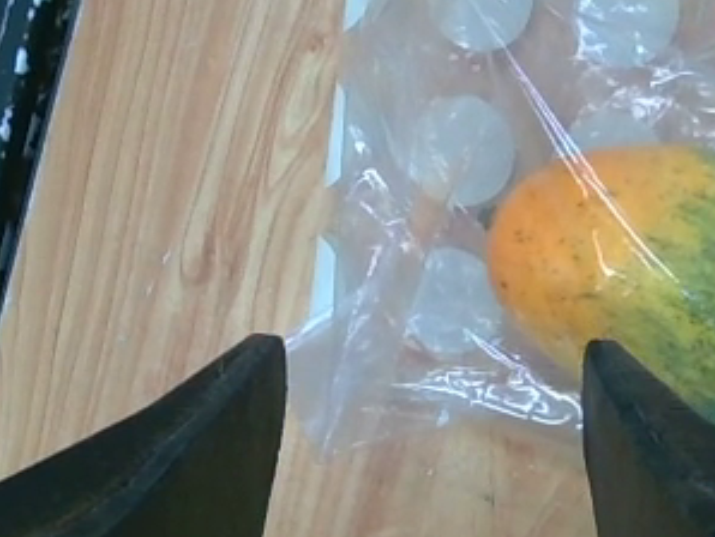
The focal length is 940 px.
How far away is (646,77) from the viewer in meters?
0.246

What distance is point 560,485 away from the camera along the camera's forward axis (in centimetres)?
25.4

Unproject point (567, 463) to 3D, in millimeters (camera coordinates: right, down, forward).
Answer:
(58, 54, 253)

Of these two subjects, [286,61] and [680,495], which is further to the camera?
[286,61]

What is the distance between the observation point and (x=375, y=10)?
0.265 m

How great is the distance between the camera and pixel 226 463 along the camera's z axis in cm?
11.9

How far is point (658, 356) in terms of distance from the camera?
0.191m

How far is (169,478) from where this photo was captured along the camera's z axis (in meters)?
0.097

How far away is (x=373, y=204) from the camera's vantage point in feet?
0.873

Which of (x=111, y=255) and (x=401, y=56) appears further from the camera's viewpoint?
(x=111, y=255)

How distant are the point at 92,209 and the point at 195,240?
0.111ft

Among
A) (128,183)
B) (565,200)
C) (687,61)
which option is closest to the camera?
(565,200)

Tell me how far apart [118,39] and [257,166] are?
0.058 m

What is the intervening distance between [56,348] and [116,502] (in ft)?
0.706

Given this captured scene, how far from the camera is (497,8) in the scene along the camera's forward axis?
25.6 centimetres

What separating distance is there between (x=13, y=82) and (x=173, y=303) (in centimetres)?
8.5

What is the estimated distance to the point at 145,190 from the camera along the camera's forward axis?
0.930 feet

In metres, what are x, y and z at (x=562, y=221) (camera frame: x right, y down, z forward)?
(0.045, -0.010, 0.202)

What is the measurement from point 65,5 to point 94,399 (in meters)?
0.119

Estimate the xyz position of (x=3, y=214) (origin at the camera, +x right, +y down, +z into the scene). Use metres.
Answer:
(-0.106, -0.017, 0.297)

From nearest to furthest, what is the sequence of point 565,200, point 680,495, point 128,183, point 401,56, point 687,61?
point 680,495 → point 565,200 → point 687,61 → point 401,56 → point 128,183

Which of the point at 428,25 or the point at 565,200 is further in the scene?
the point at 428,25

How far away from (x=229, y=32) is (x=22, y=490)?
0.677ft
